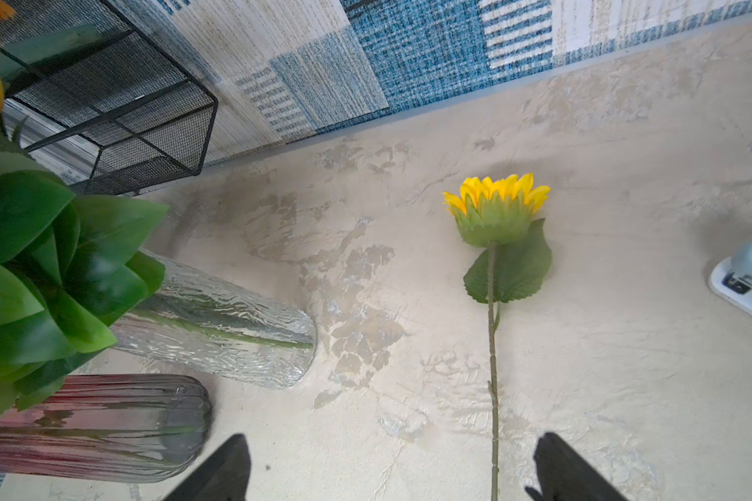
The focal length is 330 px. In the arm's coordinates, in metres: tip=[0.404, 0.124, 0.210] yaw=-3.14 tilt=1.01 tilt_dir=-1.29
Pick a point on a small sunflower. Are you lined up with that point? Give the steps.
Small sunflower: at (493, 209)
Going straight down, the gripper lands at: (496, 459)
Gap right in the picture: about 0.030 m
Gap up in the picture: about 0.170 m
Picture right, in the arm's axes = (cos(yaw), sin(yaw)) = (cos(-3.14), sin(-3.14)) = (-1.000, -0.002)
Picture up, in the arm's axes = (-sin(yaw), cos(yaw)) = (0.002, -1.000)
Move = gap right * picture right + gap up * picture up = 0.030 * (-1.000, -0.002) + 0.170 * (0.002, -1.000) = (-0.030, -0.170) m
Target = tip + move = (0.404, 0.124) + (-0.030, -0.170) = (0.374, -0.046) m
Length of the move = sqrt((-0.030)^2 + (-0.170)^2) = 0.173 m
Lined up (within 0.02 m)? 0.173 >= 0.02, so no
